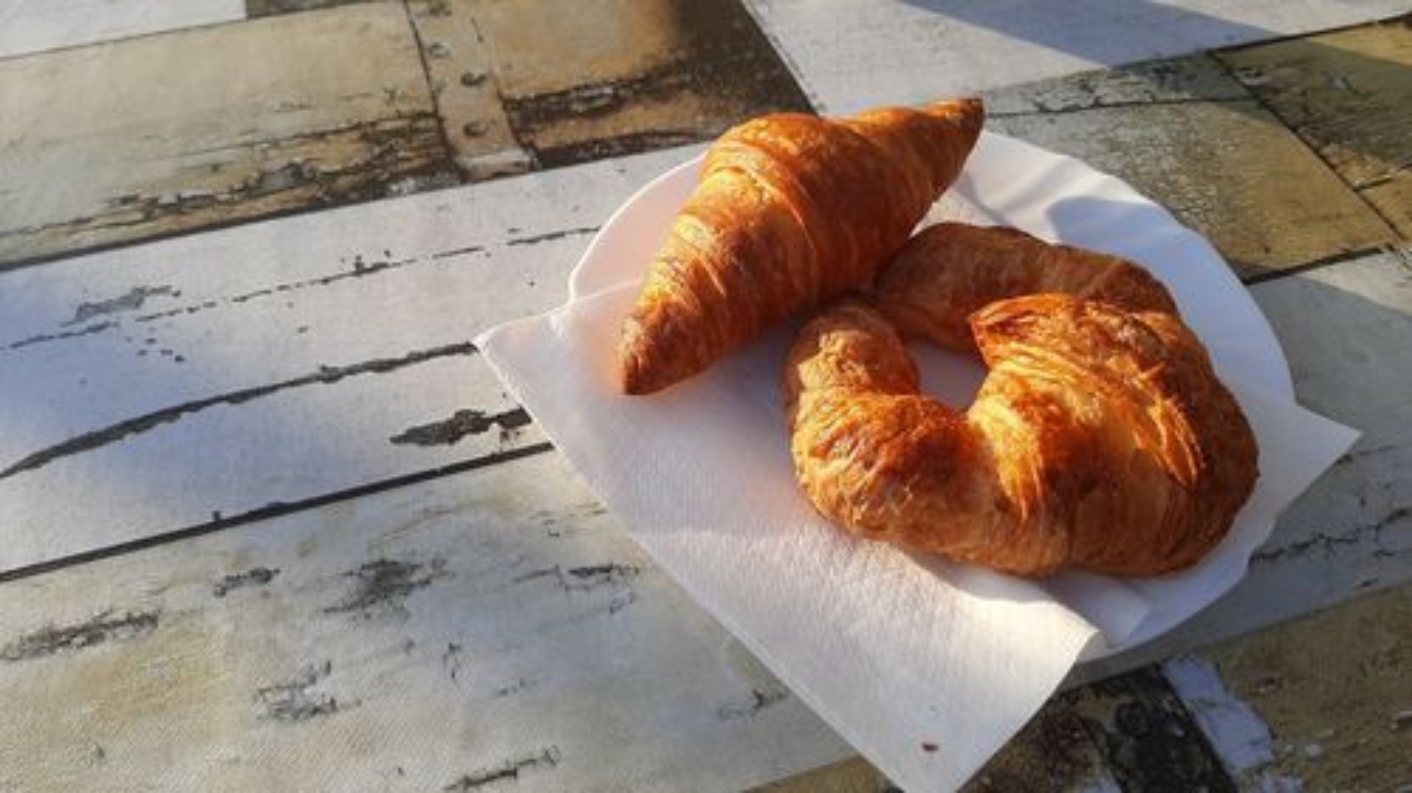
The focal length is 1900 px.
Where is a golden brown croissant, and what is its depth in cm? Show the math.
Location: (1029, 441)
Opposite edges: (792, 419), (1255, 458)
Span in the image = √((1255 - 792)² + (458 - 419)²) = 465 px
True span ≈ 14.4 cm
Depth = focal length × true span / span in the image = 1900 × 14.4 / 465 = 58.8 cm
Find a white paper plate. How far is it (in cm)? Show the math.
Location: (1051, 218)
Opposite edges: (690, 162), (1289, 399)
Span in the image = √((1289 - 690)² + (399 - 162)²) = 644 px
True span ≈ 23.4 cm
Depth = focal length × true span / span in the image = 1900 × 23.4 / 644 = 69.0 cm
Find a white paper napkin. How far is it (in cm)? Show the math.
Location: (859, 594)
Opposite edges: (487, 356), (1232, 585)
Span in the image = √((1232 - 487)² + (585 - 356)²) = 779 px
True span ≈ 24.4 cm
Depth = focal length × true span / span in the image = 1900 × 24.4 / 779 = 59.5 cm
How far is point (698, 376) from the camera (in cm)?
65.4
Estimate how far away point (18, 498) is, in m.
0.66
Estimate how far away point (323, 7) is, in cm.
89.4
